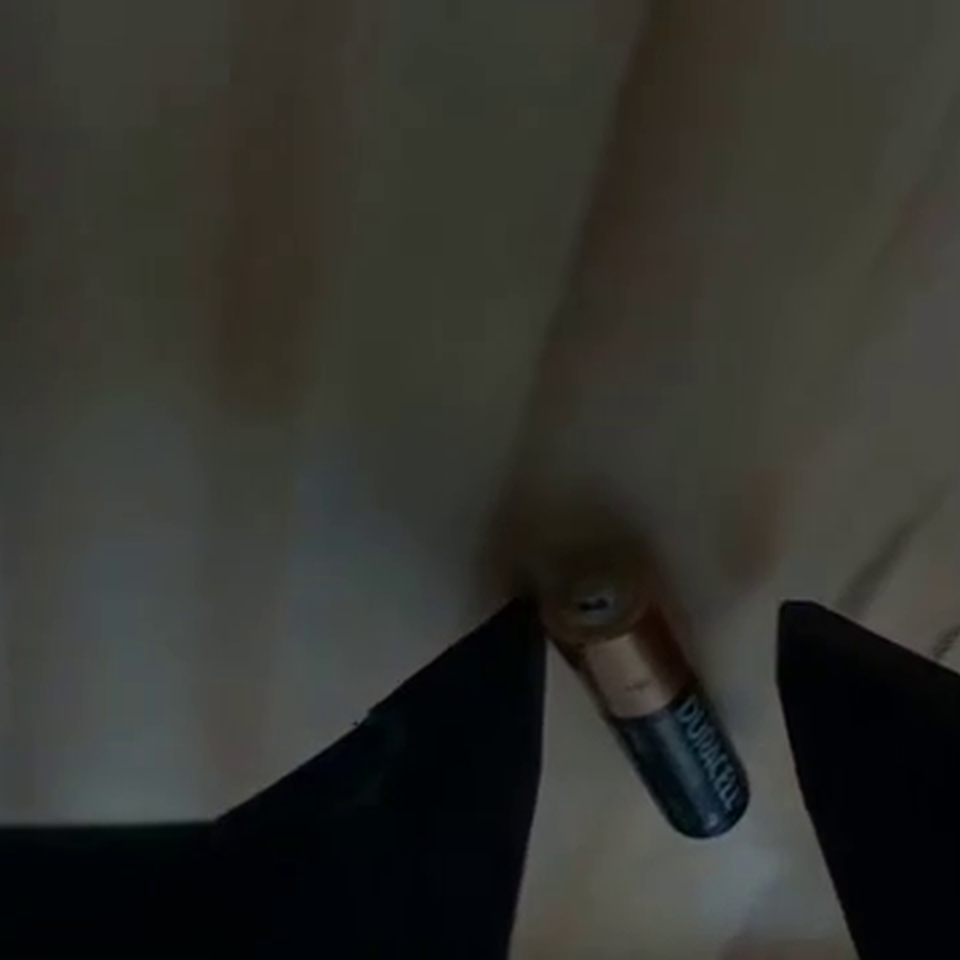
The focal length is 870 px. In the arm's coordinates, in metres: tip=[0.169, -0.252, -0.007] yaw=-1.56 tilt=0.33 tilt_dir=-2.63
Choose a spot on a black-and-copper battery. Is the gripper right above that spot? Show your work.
Black-and-copper battery: pixel (636, 708)
Where the gripper would land: (658, 634)
Offset right in the picture ≈ -0.004 m
Offset up in the picture ≈ -0.004 m
Picture right, in the arm's axes = (cos(yaw), sin(yaw)) = (cos(-1.56), sin(-1.56)) = (0.011, -1.000)
Picture up, in the arm's axes = (-sin(yaw), cos(yaw)) = (1.000, 0.011)
Move = offset right × picture right + offset up × picture up = -0.004 × (0.011, -1.000) + (-0.004) × (1.000, 0.011) = (-0.004, 0.004) m
New position = tip + move = (0.169, -0.252) + (-0.004, 0.004) = (0.165, -0.248) m
Distance to move = √((-0.004)² + 0.004²) = 0.006 m
Lined up (within 0.02 m)? 0.006 < 0.02, so yes
